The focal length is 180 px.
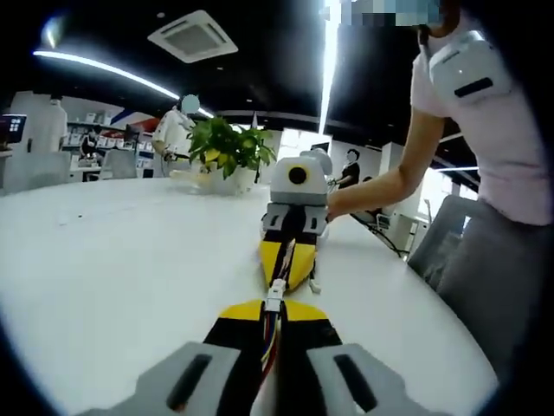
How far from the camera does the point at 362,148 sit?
17.087 feet

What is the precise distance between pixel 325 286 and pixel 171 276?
156 millimetres

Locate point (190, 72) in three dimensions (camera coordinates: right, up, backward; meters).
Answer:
(-1.777, 2.991, -2.638)

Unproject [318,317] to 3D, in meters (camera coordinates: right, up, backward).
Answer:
(0.023, -0.056, -0.087)

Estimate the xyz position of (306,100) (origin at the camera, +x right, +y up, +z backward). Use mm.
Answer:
(747, 2716, -3695)

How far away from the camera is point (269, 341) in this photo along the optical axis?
8.7 centimetres

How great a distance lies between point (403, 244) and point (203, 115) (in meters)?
6.586

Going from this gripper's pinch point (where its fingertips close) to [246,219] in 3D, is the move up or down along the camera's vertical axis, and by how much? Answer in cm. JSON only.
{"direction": "up", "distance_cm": 4.0}

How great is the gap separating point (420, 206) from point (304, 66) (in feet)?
14.095

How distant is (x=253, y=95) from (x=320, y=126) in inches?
84.08

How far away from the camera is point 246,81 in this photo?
10.343ft

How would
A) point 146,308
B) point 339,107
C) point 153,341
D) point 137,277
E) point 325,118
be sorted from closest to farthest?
point 153,341, point 146,308, point 137,277, point 339,107, point 325,118

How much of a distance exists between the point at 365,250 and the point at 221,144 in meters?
0.586

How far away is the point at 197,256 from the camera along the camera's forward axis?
0.193 meters

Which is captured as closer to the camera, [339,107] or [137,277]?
[137,277]

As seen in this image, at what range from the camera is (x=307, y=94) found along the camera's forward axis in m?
3.394

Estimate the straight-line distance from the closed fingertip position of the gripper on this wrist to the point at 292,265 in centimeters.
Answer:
5.0

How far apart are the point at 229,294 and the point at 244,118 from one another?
600.6cm

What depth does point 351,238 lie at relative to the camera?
0.395 metres

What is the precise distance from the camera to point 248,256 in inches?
8.78

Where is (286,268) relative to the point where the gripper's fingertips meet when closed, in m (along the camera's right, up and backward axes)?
(0.013, -0.002, -0.050)

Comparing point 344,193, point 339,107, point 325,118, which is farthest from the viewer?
point 325,118

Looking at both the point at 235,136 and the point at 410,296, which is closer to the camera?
the point at 410,296

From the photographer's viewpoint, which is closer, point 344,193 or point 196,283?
point 196,283

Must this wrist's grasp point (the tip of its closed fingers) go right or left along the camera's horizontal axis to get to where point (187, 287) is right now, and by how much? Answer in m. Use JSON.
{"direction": "left", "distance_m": 0.074}

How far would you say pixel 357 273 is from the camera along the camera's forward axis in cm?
22.1

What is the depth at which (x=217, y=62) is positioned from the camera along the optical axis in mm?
2391
